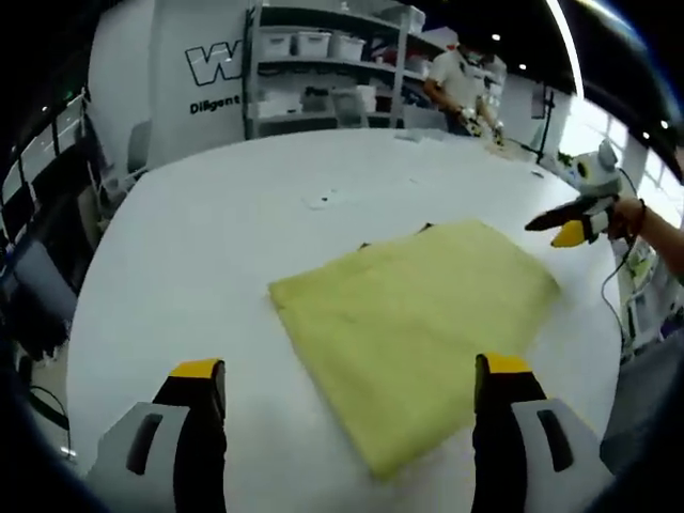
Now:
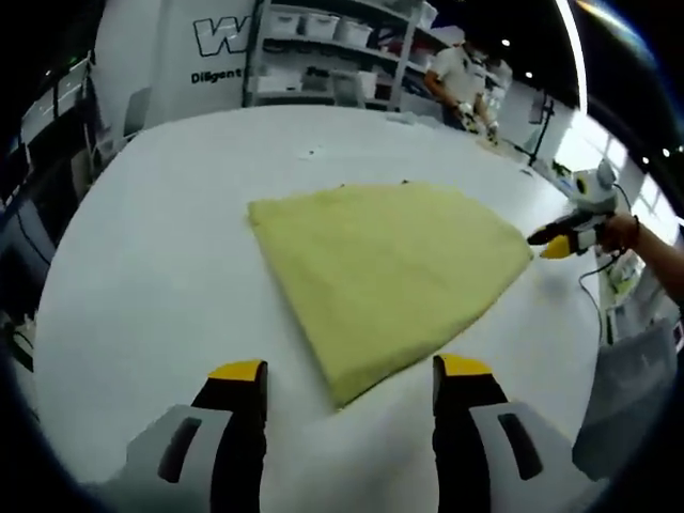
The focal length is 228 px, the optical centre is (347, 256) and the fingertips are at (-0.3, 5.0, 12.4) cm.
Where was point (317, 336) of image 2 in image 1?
[356, 426]
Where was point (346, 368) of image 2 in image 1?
[383, 451]
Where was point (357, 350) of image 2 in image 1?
[392, 434]
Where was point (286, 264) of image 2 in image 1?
[319, 354]
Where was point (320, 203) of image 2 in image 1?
[343, 273]
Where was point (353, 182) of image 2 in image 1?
[374, 237]
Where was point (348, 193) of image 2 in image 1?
[372, 256]
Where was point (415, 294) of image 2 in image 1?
[446, 367]
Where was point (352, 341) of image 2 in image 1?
[388, 427]
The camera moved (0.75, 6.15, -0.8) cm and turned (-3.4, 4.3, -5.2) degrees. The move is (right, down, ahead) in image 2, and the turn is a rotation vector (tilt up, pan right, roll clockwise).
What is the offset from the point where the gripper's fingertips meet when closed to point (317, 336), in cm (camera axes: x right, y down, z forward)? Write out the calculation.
Same point in image 1: (356, 426)
Lens distortion: too large to triangulate
Depth ≈ 14.4 cm
Right of the camera ≈ -1.9 cm
Down from the camera ≈ 5.3 cm
Offset = (right, down, depth) - fingertips = (-1.9, 5.3, 14.4) - (-0.3, 5.0, 12.4) = (-1.6, 0.3, 2.0) cm
Would closing now pinch that exact spot? no
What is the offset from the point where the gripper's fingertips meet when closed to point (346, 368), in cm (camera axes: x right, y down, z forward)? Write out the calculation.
Same point in image 1: (383, 451)
Lens distortion: too large to triangulate
Depth ≈ 13.0 cm
Right of the camera ≈ 0.0 cm
Down from the camera ≈ 7.0 cm
Offset = (right, down, depth) - fingertips = (0.0, 7.0, 13.0) - (-0.3, 5.0, 12.4) = (0.3, 2.0, 0.6) cm
Would closing now pinch that exact spot? no
